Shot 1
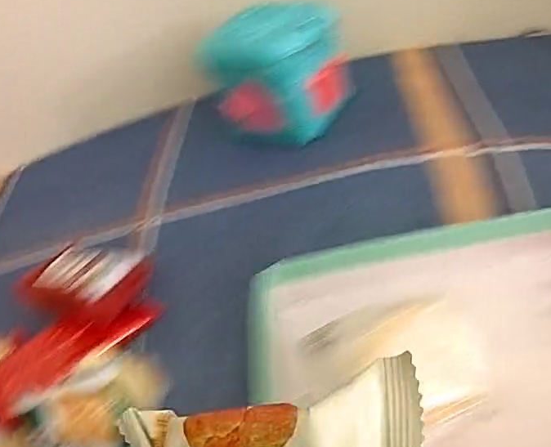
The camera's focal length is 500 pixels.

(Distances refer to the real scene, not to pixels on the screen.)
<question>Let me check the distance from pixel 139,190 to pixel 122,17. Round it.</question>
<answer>6 inches</answer>
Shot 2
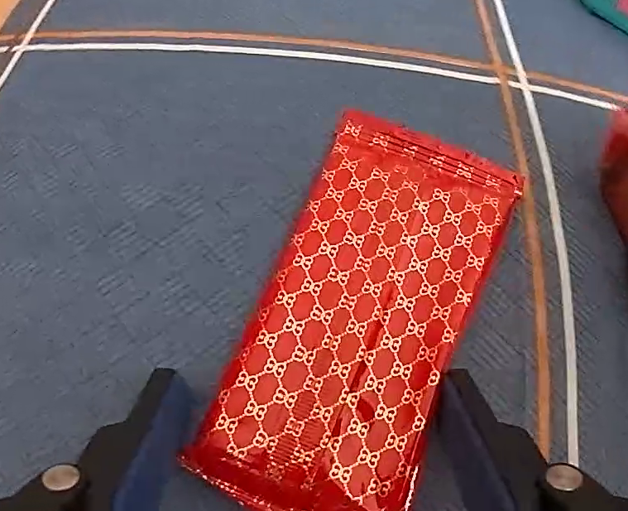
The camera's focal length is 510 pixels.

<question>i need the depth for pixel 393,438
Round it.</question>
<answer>4 inches</answer>
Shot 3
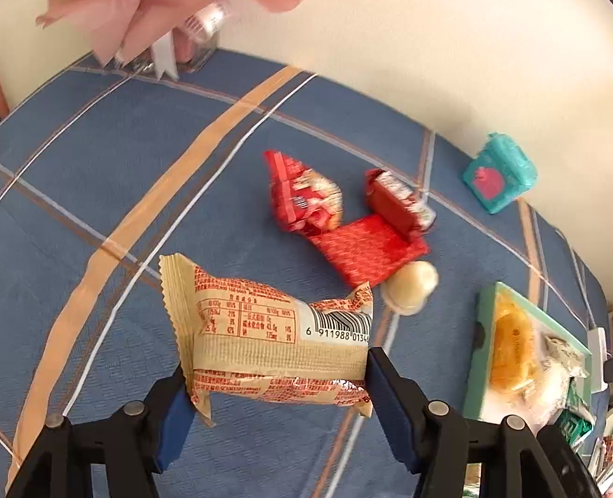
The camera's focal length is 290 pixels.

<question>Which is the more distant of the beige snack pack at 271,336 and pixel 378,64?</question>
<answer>pixel 378,64</answer>
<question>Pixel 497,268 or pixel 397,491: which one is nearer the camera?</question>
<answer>pixel 397,491</answer>
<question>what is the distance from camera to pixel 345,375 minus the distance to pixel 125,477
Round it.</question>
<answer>2 inches</answer>
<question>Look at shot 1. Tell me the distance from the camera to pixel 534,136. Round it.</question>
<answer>12 inches</answer>
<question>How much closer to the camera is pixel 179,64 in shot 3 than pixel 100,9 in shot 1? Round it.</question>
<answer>3 inches</answer>
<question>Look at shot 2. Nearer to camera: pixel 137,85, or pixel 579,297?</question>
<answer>pixel 579,297</answer>
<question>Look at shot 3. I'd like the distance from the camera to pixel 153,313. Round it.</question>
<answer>7 inches</answer>
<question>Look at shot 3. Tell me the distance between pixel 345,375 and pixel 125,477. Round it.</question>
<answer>3 inches</answer>
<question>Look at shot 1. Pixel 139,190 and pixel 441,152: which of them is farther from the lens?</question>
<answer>pixel 139,190</answer>
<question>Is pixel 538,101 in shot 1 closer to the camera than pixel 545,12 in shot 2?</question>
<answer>no</answer>
